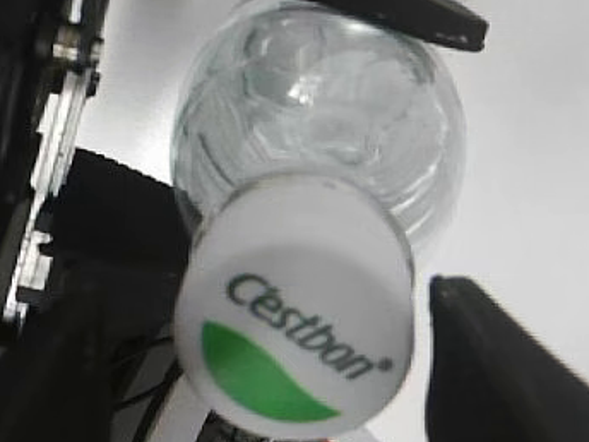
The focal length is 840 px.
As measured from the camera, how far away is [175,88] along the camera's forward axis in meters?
0.271

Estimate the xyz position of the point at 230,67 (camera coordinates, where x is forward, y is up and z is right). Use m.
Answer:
(0.159, 0.029, -0.012)

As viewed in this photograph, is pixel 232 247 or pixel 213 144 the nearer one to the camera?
pixel 232 247

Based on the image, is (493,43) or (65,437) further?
(493,43)

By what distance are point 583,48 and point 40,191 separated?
6.79 inches

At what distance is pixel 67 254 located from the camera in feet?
0.534

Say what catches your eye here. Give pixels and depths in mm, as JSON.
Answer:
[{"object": "cap", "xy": [298, 329], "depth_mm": 102}]

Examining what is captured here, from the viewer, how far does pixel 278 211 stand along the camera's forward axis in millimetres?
104

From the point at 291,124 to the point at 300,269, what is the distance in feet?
0.193

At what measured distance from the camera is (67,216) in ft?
0.565

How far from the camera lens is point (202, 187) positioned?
15.9 centimetres

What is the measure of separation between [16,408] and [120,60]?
0.645 feet

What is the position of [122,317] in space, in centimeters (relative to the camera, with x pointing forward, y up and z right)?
(16.7, -1.9, -3.4)

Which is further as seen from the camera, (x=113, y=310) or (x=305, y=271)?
(x=113, y=310)

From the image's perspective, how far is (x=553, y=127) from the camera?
0.888ft

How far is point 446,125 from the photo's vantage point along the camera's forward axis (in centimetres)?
16.5

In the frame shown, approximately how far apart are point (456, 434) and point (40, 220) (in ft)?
0.323

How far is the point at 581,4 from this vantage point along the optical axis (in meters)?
0.253
